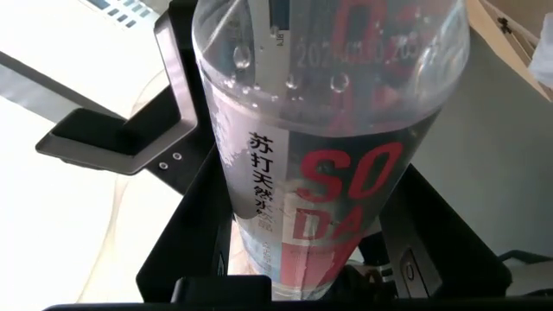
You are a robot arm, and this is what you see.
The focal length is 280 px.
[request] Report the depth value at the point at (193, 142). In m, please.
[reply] 0.162 m
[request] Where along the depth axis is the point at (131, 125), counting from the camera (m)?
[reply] 0.175 m
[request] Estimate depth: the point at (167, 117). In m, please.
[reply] 0.166 m
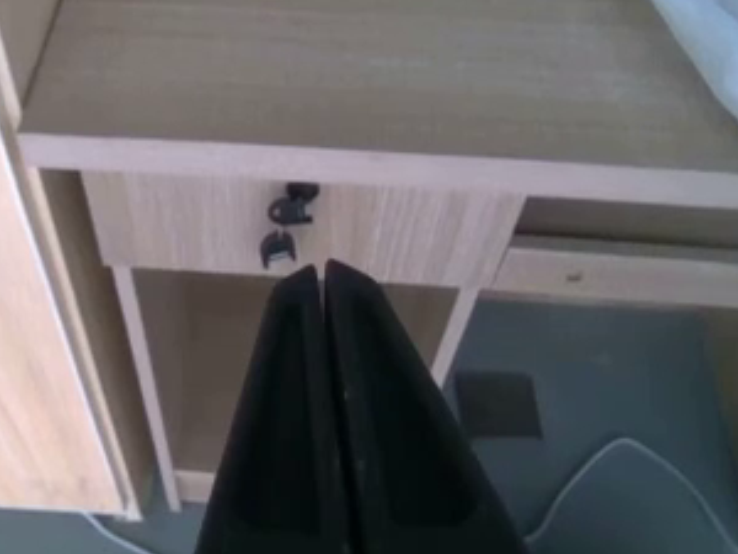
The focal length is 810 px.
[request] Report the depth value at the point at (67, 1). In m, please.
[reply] 0.506 m
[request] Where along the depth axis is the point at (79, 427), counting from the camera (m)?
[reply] 0.717 m
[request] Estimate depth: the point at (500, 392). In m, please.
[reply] 1.161 m
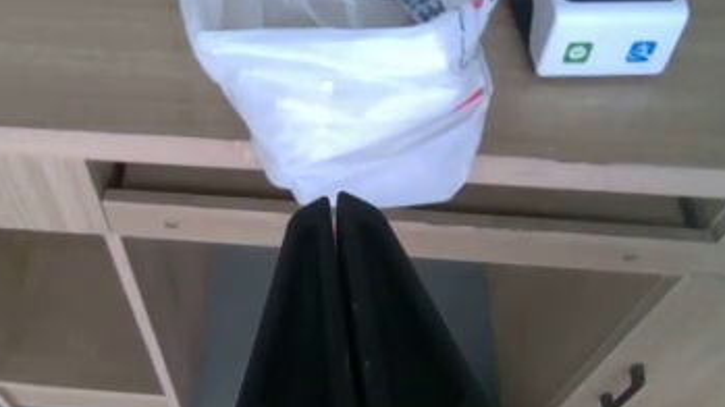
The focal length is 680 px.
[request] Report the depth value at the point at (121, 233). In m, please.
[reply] 0.531 m
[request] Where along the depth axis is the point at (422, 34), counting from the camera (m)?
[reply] 0.357 m
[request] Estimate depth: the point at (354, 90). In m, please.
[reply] 0.370 m
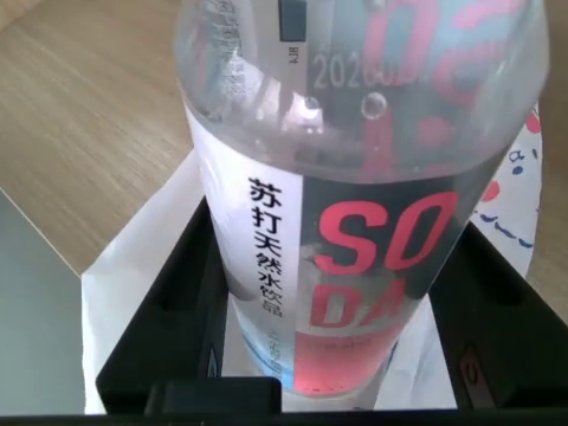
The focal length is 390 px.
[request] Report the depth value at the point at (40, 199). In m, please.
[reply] 0.322 m
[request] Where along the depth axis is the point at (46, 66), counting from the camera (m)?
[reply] 0.414 m
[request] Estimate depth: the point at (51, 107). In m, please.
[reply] 0.379 m
